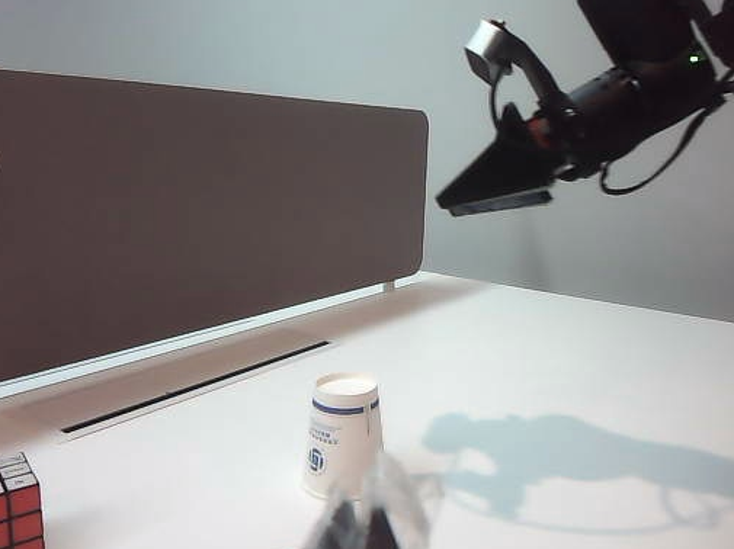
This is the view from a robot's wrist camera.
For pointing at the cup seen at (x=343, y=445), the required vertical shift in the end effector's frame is down.
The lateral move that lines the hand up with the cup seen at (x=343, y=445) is 0.06m to the left.
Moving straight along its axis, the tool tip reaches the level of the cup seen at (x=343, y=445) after 0.32m.
